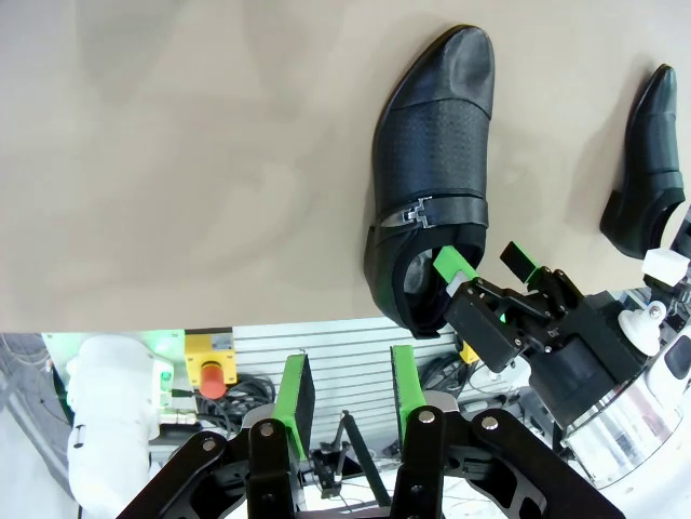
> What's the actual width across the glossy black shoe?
about 9.8cm
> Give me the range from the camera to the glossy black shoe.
about 29.7cm
